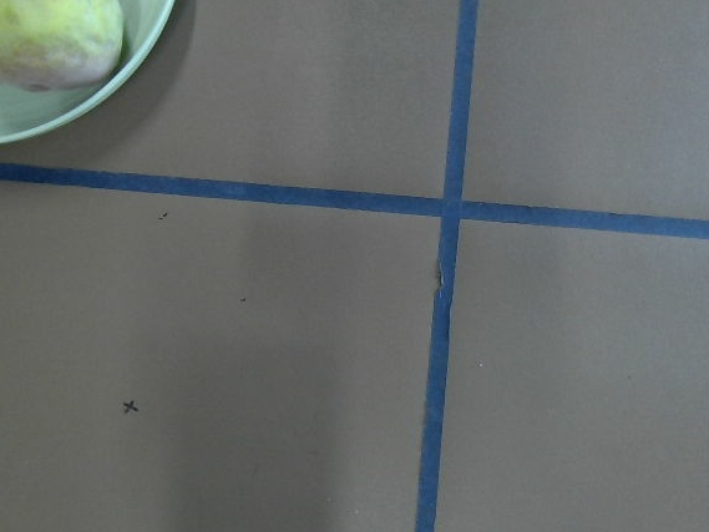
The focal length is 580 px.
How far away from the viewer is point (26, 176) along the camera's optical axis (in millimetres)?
325

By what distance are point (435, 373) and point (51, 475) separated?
8.60 inches

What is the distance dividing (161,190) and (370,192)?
0.118m

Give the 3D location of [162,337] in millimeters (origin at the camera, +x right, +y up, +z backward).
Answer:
(-106, -39, -318)

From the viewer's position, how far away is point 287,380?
31.5cm

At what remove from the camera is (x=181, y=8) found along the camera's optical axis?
32.8cm

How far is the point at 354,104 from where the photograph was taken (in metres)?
0.323

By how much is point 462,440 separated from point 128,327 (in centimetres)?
19.3

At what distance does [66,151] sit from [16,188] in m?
0.035

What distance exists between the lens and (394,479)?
0.311 metres

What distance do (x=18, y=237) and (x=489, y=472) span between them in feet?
0.957

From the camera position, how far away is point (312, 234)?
1.048 ft

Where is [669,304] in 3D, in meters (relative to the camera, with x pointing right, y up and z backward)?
(0.171, -0.021, -0.313)

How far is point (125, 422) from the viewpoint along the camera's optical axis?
316mm

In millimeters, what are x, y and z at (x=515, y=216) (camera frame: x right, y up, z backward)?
(88, 27, -318)

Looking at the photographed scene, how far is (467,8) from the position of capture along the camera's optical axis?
0.324 m

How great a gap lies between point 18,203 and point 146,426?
0.478 feet

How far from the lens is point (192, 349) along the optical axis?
0.317 m
